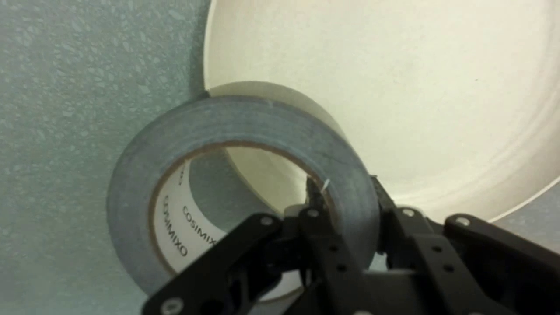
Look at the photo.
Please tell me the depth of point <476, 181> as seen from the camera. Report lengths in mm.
258mm

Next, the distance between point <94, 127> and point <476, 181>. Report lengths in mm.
304mm

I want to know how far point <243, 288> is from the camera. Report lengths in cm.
10.7cm

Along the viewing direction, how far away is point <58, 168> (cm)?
26.7cm

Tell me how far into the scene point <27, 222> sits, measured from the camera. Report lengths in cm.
29.6cm

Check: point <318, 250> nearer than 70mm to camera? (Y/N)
N

